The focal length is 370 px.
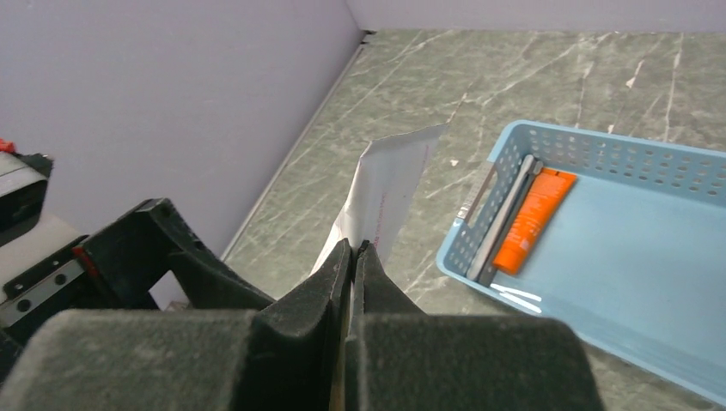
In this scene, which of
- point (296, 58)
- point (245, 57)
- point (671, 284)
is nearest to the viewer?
point (671, 284)

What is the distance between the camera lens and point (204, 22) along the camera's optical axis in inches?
24.11

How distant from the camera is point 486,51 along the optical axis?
63.5 cm

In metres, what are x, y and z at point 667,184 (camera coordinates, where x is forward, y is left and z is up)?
(0.394, -0.330, 0.023)

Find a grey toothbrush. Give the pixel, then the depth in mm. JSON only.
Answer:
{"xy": [506, 219], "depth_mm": 470}

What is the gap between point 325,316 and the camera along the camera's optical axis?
0.077 meters

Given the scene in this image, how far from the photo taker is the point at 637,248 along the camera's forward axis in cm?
39.7

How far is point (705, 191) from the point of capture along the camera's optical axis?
374 millimetres

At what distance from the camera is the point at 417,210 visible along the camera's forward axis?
0.554 m

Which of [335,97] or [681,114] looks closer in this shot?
[681,114]

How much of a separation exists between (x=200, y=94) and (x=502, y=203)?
52.1 cm

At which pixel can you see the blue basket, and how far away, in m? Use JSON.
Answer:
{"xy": [600, 146], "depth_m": 0.402}

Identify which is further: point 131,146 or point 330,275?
point 131,146

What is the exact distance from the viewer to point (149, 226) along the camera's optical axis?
24.5cm

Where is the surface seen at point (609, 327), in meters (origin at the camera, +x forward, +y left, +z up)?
(0.377, -0.255, -0.126)

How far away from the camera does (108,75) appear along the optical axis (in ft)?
1.766

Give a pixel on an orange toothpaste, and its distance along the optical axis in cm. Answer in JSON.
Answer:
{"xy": [536, 219], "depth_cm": 44.1}

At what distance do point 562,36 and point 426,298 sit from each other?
0.458m

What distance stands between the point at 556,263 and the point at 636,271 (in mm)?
77

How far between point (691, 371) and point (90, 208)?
0.768m
